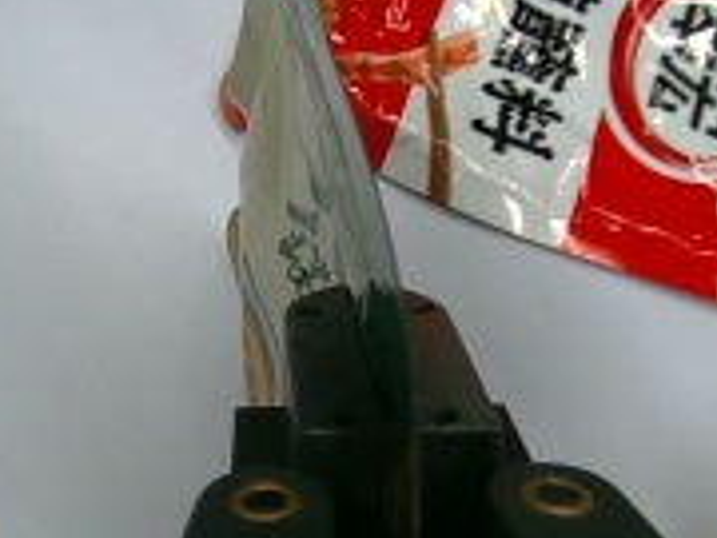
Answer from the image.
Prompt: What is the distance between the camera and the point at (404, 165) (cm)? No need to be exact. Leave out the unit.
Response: 26

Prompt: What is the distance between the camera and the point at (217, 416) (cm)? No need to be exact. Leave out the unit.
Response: 24

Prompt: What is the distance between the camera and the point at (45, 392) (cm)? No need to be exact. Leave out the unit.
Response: 24

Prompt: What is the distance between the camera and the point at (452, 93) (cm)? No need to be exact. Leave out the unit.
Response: 27

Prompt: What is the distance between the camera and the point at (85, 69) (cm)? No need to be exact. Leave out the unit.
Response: 27

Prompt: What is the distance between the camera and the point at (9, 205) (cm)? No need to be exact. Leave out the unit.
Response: 26

